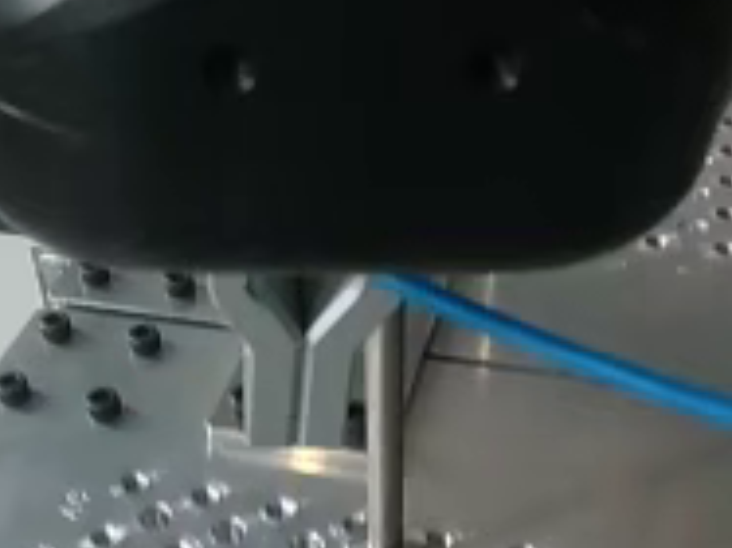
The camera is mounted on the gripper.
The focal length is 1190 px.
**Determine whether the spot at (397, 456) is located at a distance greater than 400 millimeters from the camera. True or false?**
false

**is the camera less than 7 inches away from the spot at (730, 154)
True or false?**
false

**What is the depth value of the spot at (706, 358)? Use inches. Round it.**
approximately 14 inches

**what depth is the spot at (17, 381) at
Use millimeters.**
approximately 335 millimeters

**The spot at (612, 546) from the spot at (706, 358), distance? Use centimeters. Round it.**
approximately 8 centimeters

